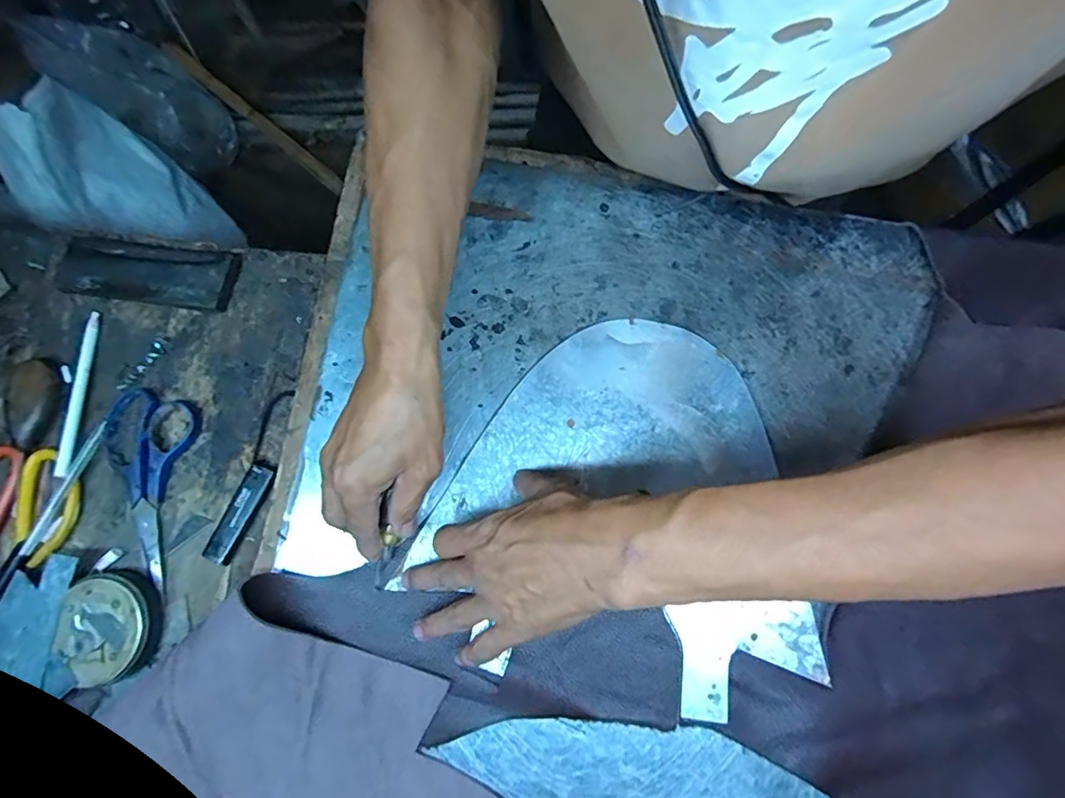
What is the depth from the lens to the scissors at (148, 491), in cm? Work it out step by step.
Edge pixels: (194, 405), (154, 586)
Actual span across the line of sight: about 14.9 cm
Span in pixels = sqrt((194 - 154)^2 + (586 - 405)^2) = 185 px
Focal length: about 530 px
Distance = focal length * actual span / span in pixels = 530 * 14.9 / 185 = 42.7 cm
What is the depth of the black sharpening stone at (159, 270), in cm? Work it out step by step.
Edge pixels: (57, 265), (235, 284)
Actual span across the line of sight: about 15.9 cm
Span in pixels = sqrt((235 - 57)^2 + (284 - 265)^2) = 179 px
Distance = focal length * actual span / span in pixels = 530 * 15.9 / 179 = 47.1 cm
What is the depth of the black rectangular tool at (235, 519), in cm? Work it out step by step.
Edge pixels: (269, 462), (213, 563)
Actual span across the line of sight: about 9.2 cm
Span in pixels = sqrt((269 - 213)^2 + (563 - 462)^2) = 115 px
Distance = focal length * actual span / span in pixels = 530 * 9.2 / 115 = 42.4 cm
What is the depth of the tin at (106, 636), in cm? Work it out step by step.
Edge pixels: (106, 571), (106, 685)
Actual span across the line of sight: about 8.5 cm
Span in pixels = 685 - 571 = 114 px
Distance = focal length * actual span / span in pixels = 530 * 8.5 / 114 = 39.5 cm
